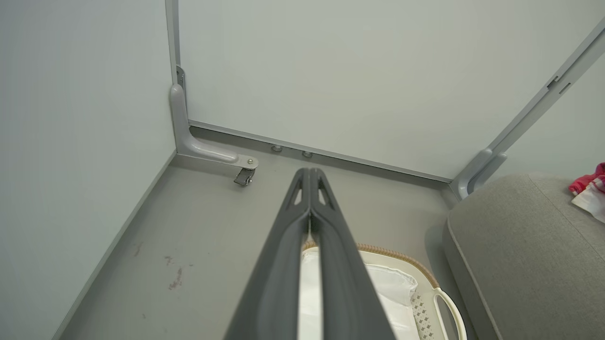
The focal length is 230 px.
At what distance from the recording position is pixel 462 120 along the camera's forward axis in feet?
2.225

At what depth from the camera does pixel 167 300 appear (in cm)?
42.2

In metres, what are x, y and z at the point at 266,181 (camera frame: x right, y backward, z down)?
(-0.113, -0.704, 0.060)

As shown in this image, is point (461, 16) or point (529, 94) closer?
point (461, 16)

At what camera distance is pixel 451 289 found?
586 mm

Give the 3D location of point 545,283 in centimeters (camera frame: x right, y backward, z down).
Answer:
(41.6, -36.6, 21.1)

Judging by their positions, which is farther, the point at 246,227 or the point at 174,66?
the point at 246,227

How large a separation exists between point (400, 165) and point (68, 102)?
2.705 ft

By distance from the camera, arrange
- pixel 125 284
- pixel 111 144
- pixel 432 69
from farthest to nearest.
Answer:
pixel 432 69
pixel 125 284
pixel 111 144

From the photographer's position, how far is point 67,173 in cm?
26.4

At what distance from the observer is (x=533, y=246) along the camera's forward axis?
0.402 meters

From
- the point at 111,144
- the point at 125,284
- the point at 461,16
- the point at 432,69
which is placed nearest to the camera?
the point at 111,144

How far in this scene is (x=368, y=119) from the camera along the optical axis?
68.0 centimetres

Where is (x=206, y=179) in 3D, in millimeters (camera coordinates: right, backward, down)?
(-274, -648, 51)

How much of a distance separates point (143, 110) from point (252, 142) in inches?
16.73

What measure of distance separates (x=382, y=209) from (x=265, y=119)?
46.7cm

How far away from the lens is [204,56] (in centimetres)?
56.2

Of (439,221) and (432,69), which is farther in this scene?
(439,221)

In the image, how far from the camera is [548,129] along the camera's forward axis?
0.691 m

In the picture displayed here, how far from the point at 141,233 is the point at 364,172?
2.316 feet

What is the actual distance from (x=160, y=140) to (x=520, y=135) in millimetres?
1027

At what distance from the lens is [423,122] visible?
2.249ft

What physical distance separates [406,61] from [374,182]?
42.1cm
